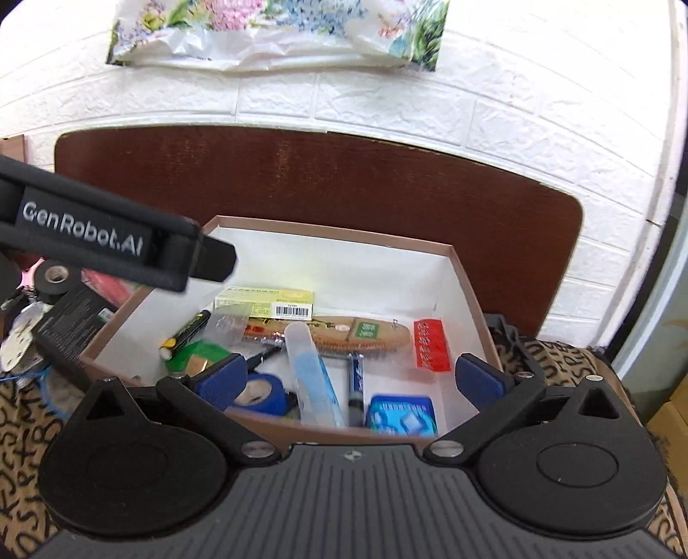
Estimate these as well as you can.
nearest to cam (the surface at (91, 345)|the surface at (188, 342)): surface at (91, 345)
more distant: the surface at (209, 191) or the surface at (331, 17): surface at (209, 191)
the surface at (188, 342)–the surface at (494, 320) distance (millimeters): 388
